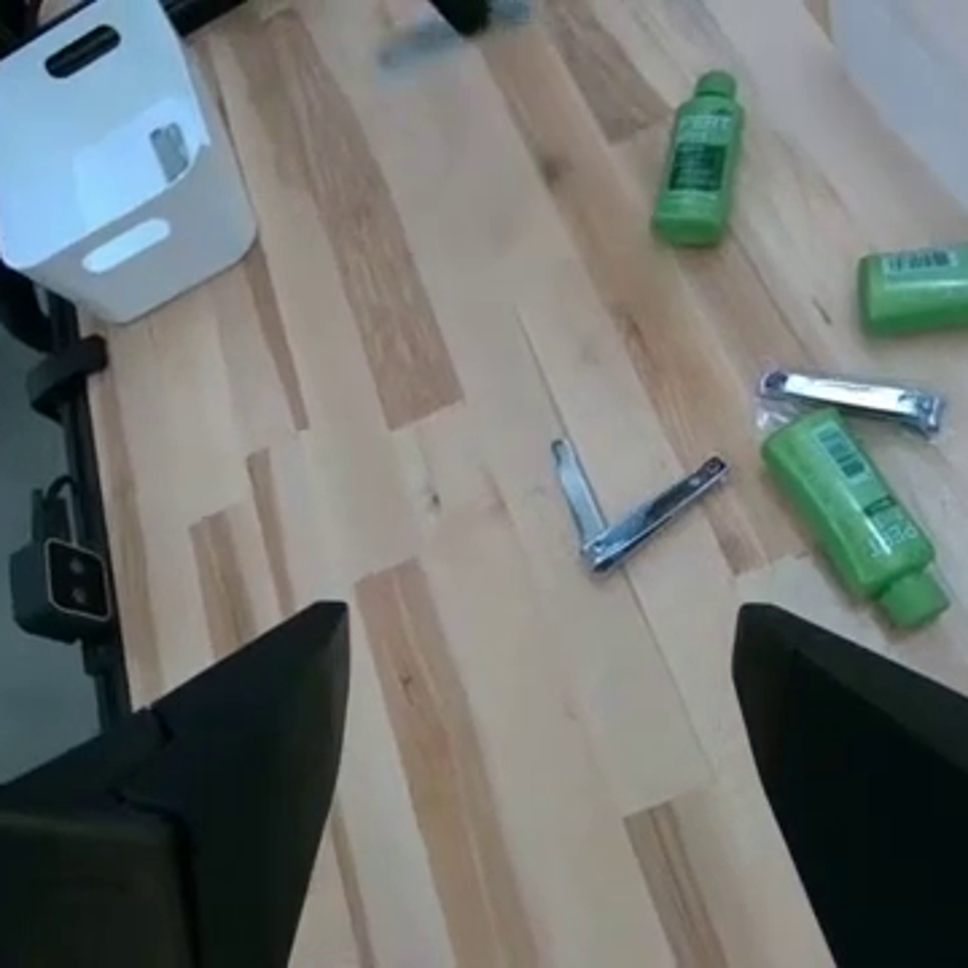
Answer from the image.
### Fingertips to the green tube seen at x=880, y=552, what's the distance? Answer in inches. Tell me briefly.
11.7 inches from the fingertips.

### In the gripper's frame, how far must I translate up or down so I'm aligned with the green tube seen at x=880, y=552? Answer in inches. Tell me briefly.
It's 3.7 inches down in the gripper's frame.

